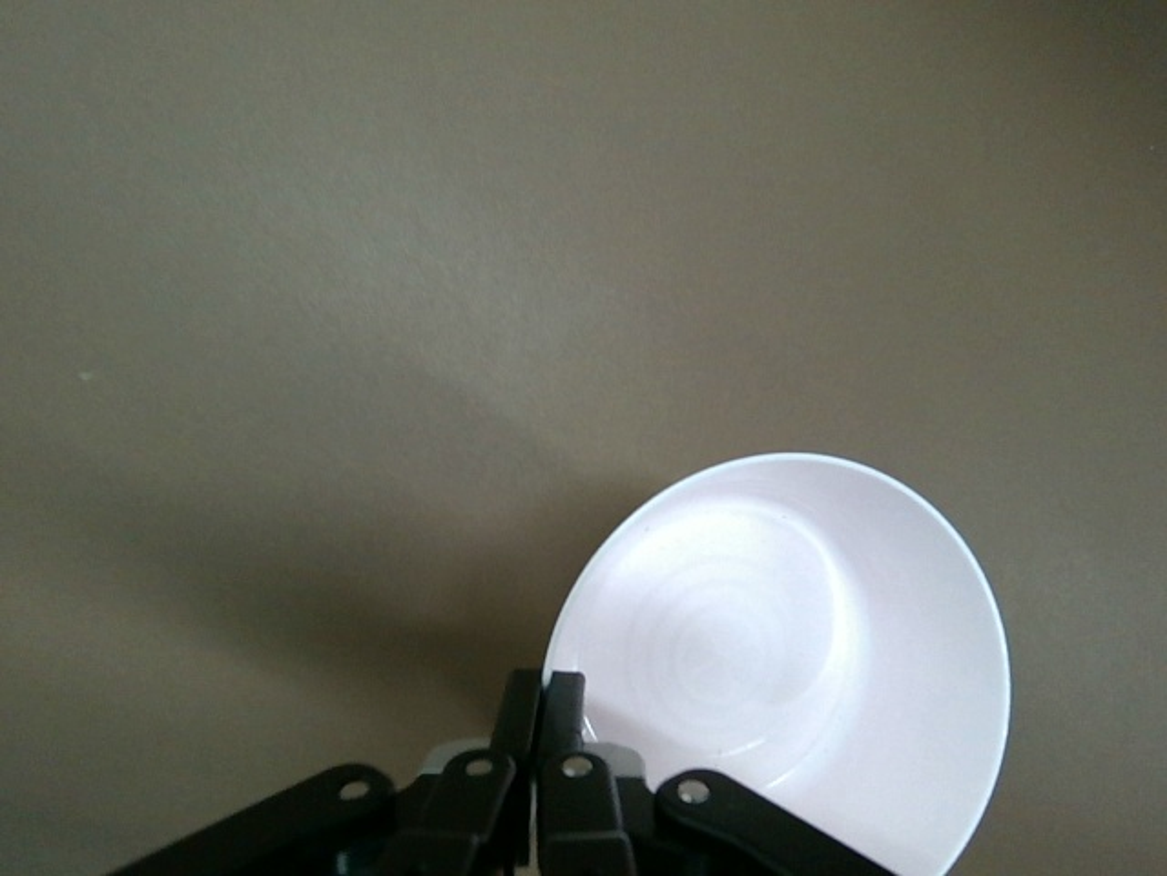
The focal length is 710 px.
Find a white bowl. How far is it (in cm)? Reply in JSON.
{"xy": [784, 628], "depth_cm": 19.9}
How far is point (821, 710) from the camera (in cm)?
19.7
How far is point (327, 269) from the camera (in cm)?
24.4
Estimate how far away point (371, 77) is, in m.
0.24
